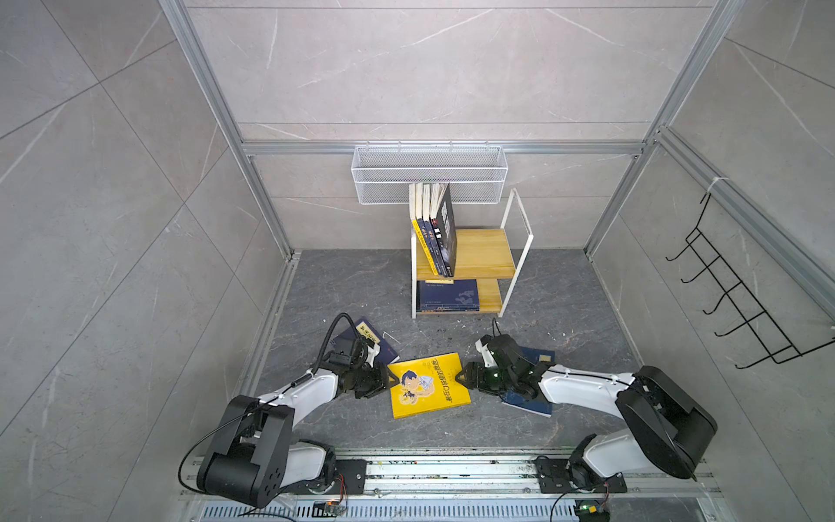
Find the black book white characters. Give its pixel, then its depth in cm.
(442, 222), 80.2 cm
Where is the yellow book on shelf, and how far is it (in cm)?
(412, 189), 80.2 cm
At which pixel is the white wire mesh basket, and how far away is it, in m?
(483, 172), 0.925 m
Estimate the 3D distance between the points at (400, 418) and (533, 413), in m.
0.355
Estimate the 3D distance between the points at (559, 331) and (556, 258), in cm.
33.3
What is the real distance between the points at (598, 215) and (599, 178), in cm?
16.9
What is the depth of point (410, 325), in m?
1.026
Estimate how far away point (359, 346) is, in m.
0.764
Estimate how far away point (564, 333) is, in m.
1.009
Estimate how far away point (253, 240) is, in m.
1.032
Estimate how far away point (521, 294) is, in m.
1.105
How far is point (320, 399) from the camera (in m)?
0.593
